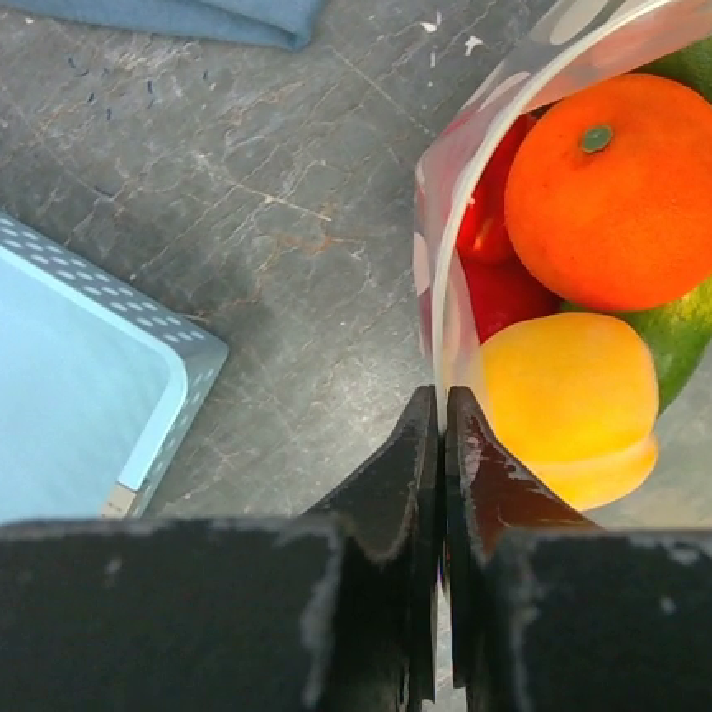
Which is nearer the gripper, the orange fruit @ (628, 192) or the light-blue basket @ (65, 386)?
the orange fruit
